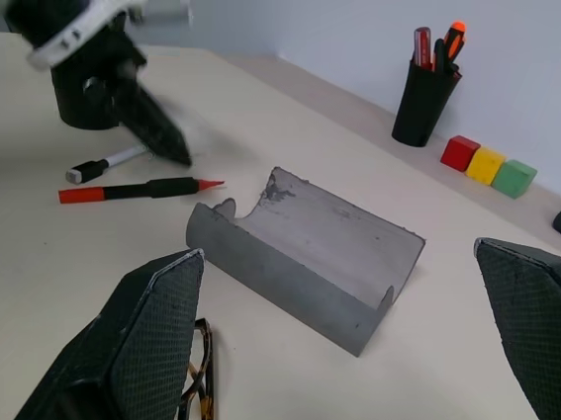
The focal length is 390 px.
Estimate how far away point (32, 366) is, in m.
0.200
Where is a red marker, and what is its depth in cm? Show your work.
Location: (171, 187)
Edge pixels: (59, 197), (224, 182)
Apparent size = √((224 - 59)² + (197 - 182)²) = 166 px
Real size ≈ 14.2 cm
Distance from the camera = focal length × real size / apparent size = 390 × 14.2 / 166 = 33.4 cm
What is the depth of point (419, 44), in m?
0.570
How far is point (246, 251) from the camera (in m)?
0.272
